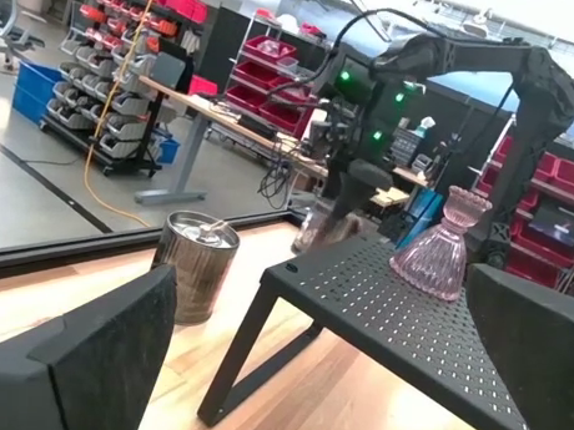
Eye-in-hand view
Tell me the distance between the camera and the point at <573, 192>. Report lengths in feet. No need to be exact. Tell me briefly.
16 feet.
Camera distance of the point at <454, 92>, in feet? No need to be exact. Tell me briefly.
Somewhere near 16 feet.
How far into the scene is the point at <451, 150>, counting from the camera, in feet? No need to be exact. Tell me briefly.
Maybe 16 feet.
Compute the norm of the vector from the point at <573, 192> to the point at <243, 152>. Report lengths in feet. No need to be exact. Tell me briefly.
Roughly 14 feet in a straight line.
Please tell me the depth of the point at <119, 216> as seen from the camera. Report lengths in feet. No need to be exact. Tell me briefly.
Depth: 9 feet.
Of the point at <243, 152> and the point at <157, 309>, which has the smaller depth? Tell me briefly.
The point at <157, 309>.
Tell me how far it is between the point at <454, 92> and the point at <159, 337>. Report lengths in feet. No need to be exact. Tell me briefly.
Approximately 18 feet.
